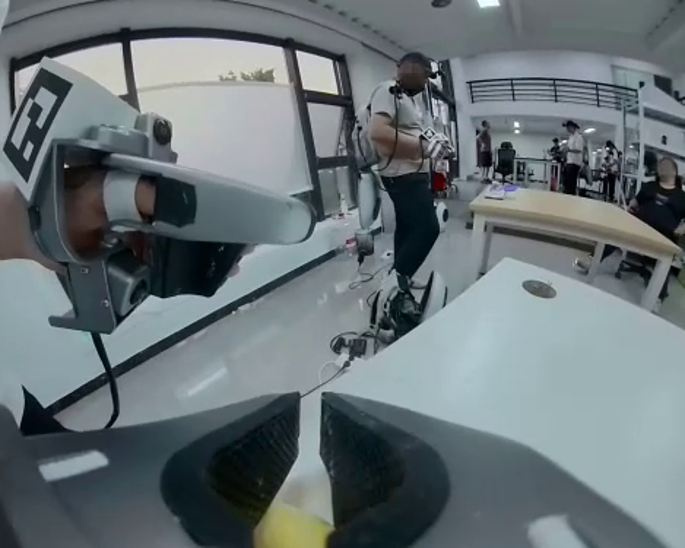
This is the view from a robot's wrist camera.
Prompt: Is pixel (346,196) nearer the camera than pixel (265,265) is? Yes or no?
Response: No.

Prompt: which one closer to camera, pixel (490,373) or pixel (371,345)?
Response: Pixel (490,373).

Prompt: When you look at this picture and think about how far things are from the camera, which would you say is nearer, pixel (250,157) or pixel (411,265)?
Response: Pixel (411,265).

Prompt: How far off is pixel (265,124) from whoever took this picture? (in feet)
Response: 6.1 ft.

